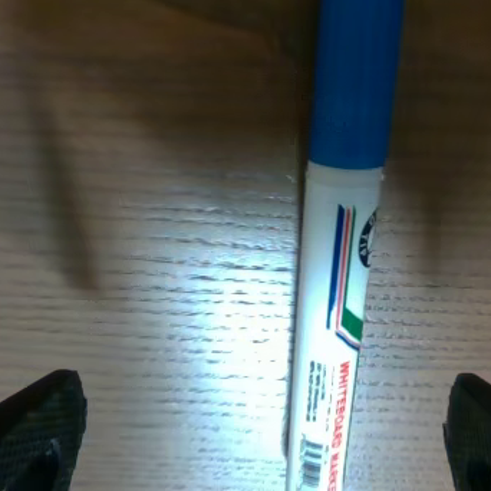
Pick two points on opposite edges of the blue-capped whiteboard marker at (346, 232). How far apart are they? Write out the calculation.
Real size ≈ 1.3 cm
Edges: (303, 229), (372, 234)
Apparent size = √((372 - 303)² + (234 - 229)²) = 69 px
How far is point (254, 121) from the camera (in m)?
0.09
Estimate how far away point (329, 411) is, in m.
0.10
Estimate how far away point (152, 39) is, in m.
0.09
